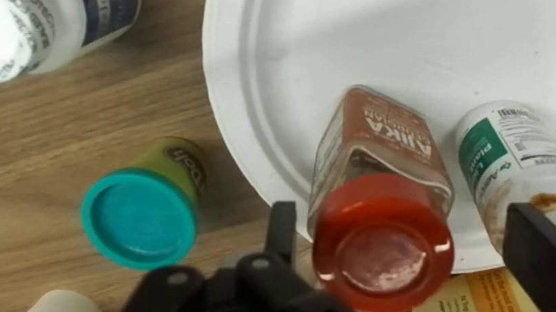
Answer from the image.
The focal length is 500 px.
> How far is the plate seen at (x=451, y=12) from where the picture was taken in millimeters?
217 mm
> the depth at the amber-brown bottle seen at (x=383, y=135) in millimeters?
191 mm
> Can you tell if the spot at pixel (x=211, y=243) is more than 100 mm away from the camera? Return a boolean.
true
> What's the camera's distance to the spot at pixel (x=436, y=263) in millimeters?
152 mm
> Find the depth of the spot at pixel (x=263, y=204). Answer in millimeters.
275 mm
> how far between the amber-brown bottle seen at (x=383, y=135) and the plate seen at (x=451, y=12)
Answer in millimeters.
71 mm
